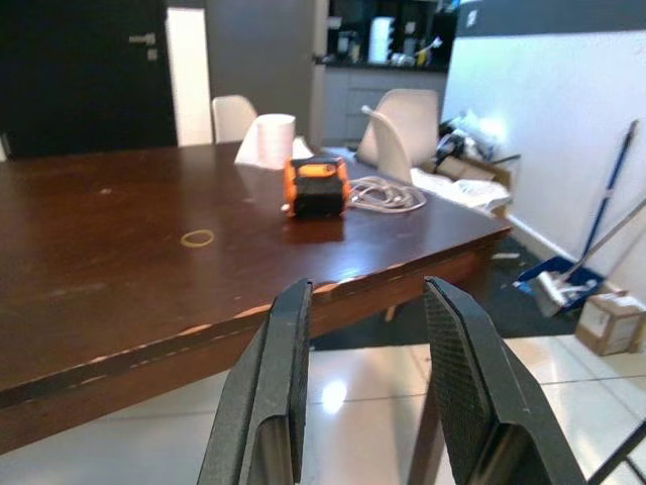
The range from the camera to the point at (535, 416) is 6.7 centimetres.
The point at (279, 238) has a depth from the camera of 50.4 centimetres.
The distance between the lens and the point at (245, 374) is 7.5 centimetres.
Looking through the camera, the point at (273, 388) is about 7.0 centimetres away.
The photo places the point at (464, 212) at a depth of 60.5 centimetres.
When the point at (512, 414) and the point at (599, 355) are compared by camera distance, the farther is the point at (599, 355).
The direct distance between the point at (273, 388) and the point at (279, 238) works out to 43.7 centimetres.
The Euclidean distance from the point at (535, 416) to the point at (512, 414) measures 0.5 centimetres.
